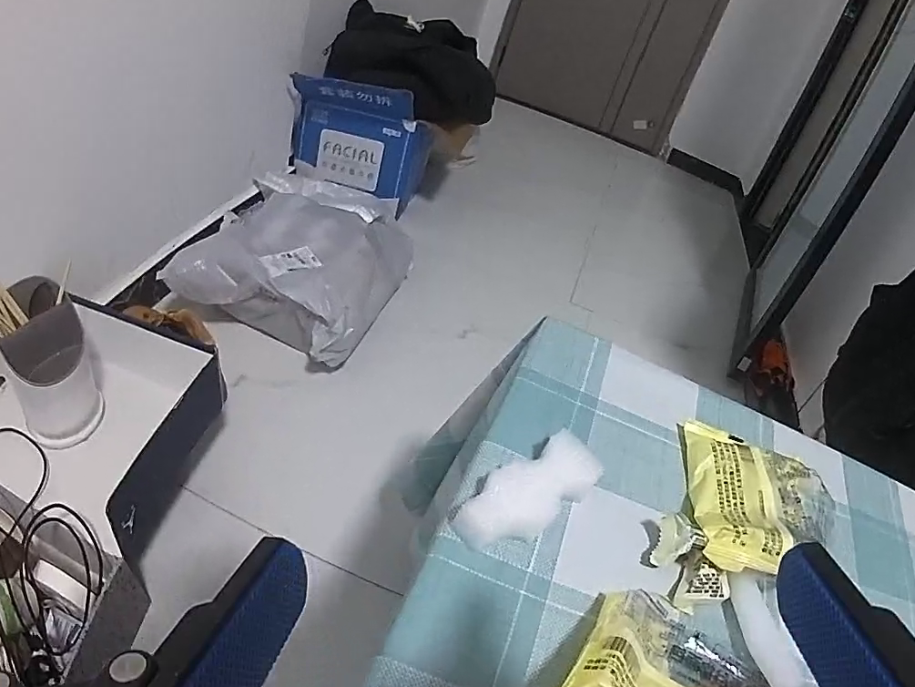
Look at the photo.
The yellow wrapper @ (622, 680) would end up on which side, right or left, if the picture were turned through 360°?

Right.

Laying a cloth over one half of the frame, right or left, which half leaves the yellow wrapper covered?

Right.

